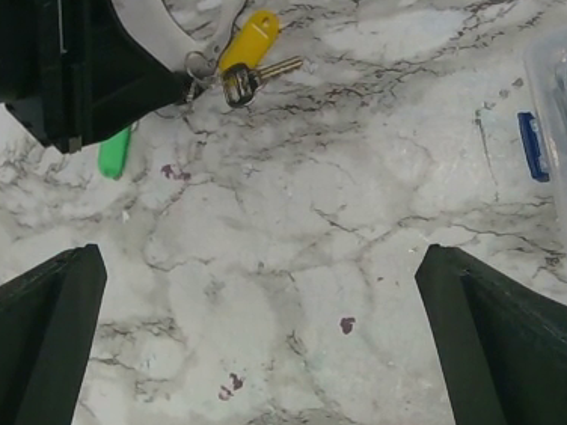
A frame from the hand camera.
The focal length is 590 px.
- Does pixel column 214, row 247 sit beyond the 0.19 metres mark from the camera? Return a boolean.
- True
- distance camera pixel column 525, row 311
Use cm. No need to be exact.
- It's 10 centimetres away.
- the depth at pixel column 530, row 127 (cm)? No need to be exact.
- The camera is 23 centimetres from pixel column 530, row 127.
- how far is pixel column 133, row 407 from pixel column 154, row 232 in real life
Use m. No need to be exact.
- They're about 0.11 metres apart.
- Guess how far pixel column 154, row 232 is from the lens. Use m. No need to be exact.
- Roughly 0.38 metres.
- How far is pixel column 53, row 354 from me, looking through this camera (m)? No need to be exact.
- 0.12 metres or so.
